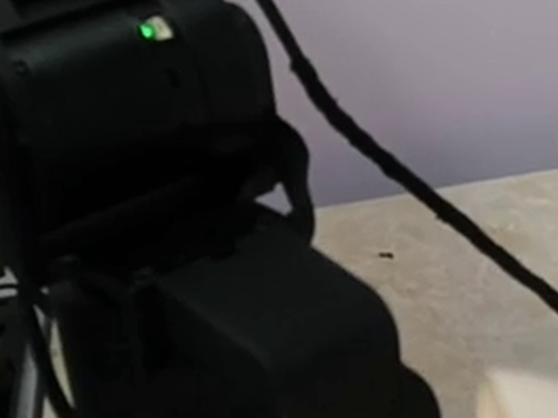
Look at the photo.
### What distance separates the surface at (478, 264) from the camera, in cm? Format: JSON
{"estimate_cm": 69.1}

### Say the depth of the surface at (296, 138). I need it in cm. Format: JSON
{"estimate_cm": 30.7}

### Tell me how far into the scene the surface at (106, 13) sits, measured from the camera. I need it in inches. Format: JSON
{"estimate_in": 10.6}

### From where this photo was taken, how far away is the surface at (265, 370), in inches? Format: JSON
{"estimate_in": 8.9}

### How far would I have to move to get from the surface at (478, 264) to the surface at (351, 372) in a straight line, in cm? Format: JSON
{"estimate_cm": 46.8}

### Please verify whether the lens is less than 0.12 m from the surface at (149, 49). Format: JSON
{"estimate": false}

